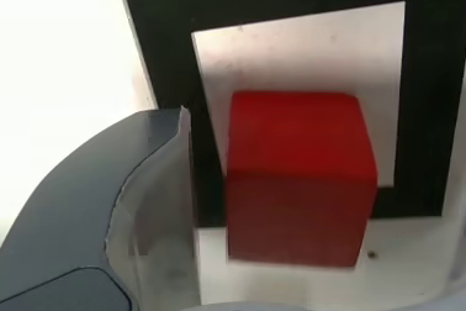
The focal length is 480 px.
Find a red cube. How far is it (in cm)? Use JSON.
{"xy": [301, 172], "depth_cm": 12.7}
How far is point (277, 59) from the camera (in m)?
0.15
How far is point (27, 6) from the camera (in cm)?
15.0
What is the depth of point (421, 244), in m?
0.19
